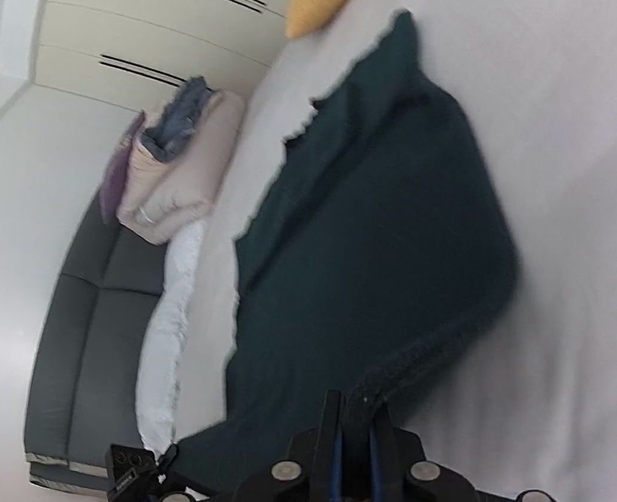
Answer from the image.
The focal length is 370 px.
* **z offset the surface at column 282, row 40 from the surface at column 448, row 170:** 196.0 centimeters.
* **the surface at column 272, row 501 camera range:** 6.3 centimeters.
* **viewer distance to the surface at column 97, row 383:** 140.0 centimeters.
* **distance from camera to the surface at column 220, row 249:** 99.7 centimeters.
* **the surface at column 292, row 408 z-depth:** 31.8 centimeters.
